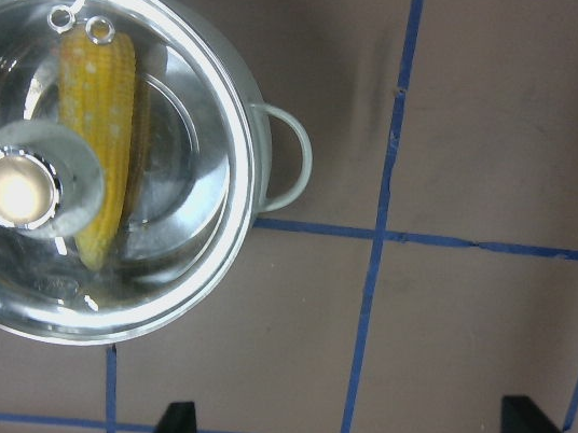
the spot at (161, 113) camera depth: 40.5 centimetres
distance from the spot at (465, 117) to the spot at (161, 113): 25.9 centimetres
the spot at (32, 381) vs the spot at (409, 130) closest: The spot at (409, 130)
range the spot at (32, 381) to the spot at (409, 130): 44.3 centimetres
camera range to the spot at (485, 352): 49.7 centimetres
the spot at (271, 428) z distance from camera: 52.1 centimetres
